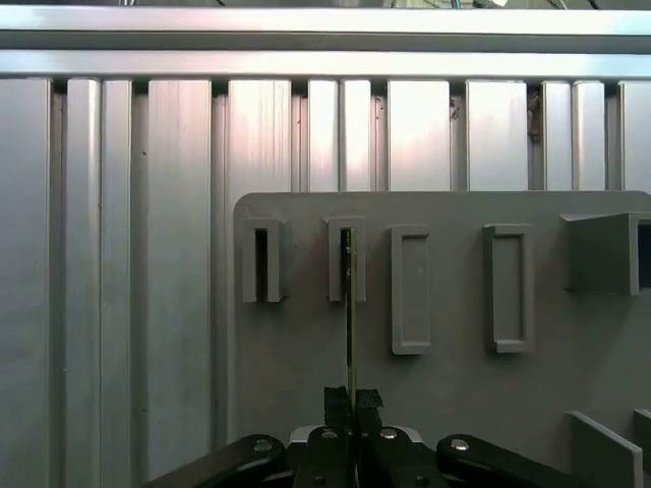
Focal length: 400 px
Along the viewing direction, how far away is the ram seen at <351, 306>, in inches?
6.4 in
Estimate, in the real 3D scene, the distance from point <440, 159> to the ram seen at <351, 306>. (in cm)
9.1 cm
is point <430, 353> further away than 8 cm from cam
Yes
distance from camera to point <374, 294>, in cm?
19.1 cm
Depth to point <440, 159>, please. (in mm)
201 mm
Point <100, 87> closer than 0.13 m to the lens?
No
